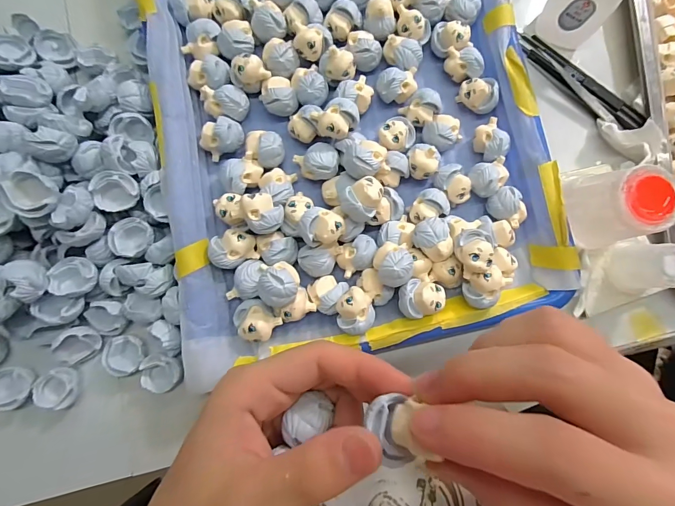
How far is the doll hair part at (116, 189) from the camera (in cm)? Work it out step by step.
Edges: (88, 190), (140, 190)
True span across the view ~ 3.1 cm
Span in the image = 140 - 88 = 52 px
Focal length ~ 360 px
Distance = focal length * true span / span in the image = 360 * 3.1 / 52 = 21.5 cm
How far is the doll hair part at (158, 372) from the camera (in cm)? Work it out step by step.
Edges: (140, 374), (183, 374)
True span across the view ~ 2.7 cm
Span in the image = 183 - 140 = 43 px
Distance = focal length * true span / span in the image = 360 * 2.7 / 43 = 22.6 cm
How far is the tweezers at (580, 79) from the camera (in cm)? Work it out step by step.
Edges: (519, 39), (642, 127)
True span across the view ~ 11.8 cm
Span in the image = sqrt((642 - 519)**2 + (127 - 39)**2) = 151 px
Distance = focal length * true span / span in the image = 360 * 11.8 / 151 = 28.1 cm
